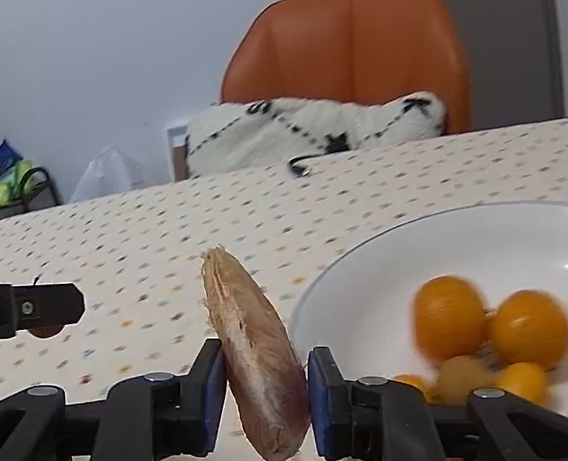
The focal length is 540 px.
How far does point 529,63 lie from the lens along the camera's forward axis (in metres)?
1.627

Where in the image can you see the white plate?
[530,233]

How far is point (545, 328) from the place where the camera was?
206 millimetres

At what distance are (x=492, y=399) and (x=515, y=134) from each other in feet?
1.575

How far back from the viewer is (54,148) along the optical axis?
6.239 feet

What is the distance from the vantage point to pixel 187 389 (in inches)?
4.02

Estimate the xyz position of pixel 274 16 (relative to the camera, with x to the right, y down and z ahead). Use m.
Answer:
(-0.018, -0.424, 1.008)

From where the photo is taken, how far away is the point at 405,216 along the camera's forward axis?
0.401m

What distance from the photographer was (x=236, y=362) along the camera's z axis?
0.126 metres

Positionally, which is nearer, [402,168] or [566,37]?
[402,168]

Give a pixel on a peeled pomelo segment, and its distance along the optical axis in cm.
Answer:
[256, 363], 12.3 cm

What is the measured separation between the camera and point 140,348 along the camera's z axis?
0.319 meters

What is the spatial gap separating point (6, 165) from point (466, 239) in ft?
6.353

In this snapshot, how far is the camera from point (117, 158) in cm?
167.1

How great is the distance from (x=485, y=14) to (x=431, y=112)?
102.0 cm

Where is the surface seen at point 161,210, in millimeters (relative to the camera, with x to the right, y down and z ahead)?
(-120, -20, 523)

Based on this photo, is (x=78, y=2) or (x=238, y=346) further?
(x=78, y=2)

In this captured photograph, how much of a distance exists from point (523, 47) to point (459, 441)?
5.986 feet

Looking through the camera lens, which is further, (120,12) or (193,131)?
(120,12)
